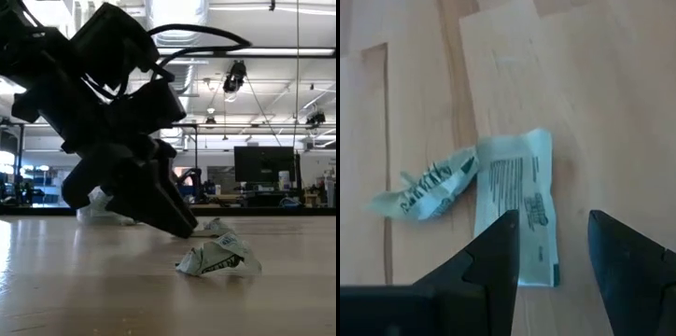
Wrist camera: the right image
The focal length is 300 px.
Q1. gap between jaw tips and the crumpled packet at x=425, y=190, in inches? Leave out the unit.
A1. 2.1

